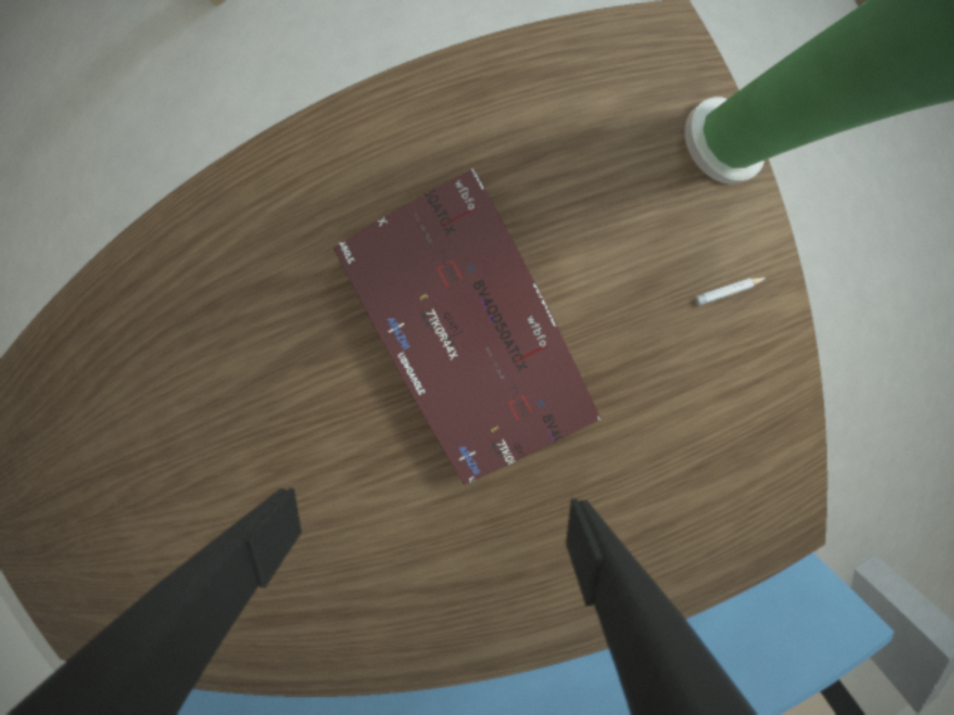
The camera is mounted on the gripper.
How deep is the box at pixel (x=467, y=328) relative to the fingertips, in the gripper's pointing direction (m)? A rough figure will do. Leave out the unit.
0.26
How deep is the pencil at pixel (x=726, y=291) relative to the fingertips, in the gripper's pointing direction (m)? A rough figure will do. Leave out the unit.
0.27
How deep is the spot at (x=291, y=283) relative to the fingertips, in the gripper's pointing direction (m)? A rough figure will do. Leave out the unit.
0.30
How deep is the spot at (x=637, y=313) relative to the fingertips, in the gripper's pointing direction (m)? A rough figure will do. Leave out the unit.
0.28
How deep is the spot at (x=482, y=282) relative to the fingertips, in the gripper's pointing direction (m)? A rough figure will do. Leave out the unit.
0.26
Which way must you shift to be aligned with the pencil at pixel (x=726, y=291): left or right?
right
